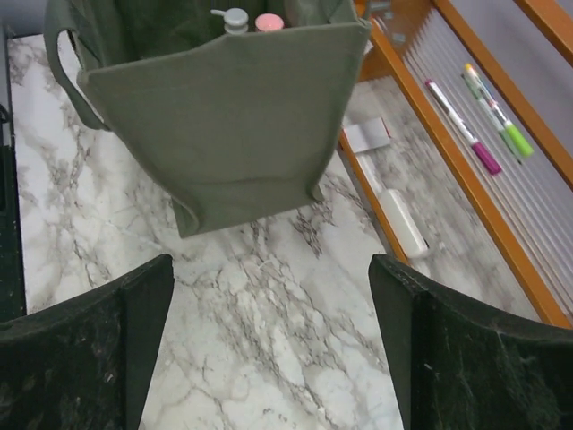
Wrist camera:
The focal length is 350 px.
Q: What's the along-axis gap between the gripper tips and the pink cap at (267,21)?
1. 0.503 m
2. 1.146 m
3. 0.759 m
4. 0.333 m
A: 4. 0.333 m
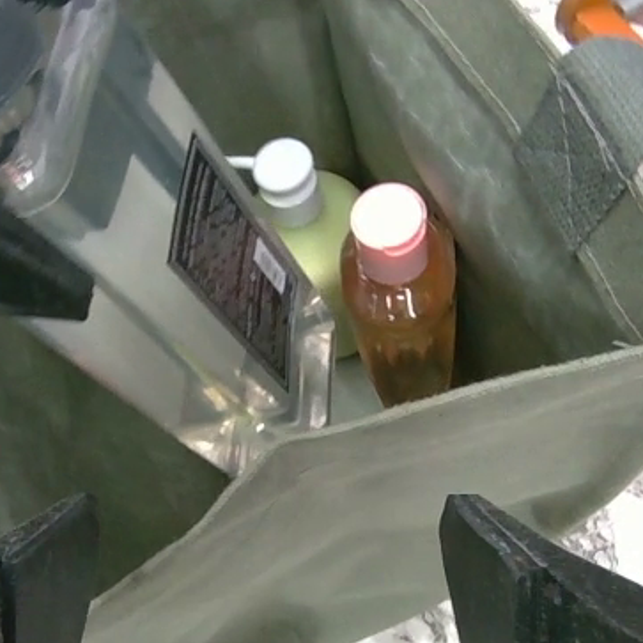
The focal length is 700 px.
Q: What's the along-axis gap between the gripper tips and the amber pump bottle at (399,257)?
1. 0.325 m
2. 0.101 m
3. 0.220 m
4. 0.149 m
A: 4. 0.149 m
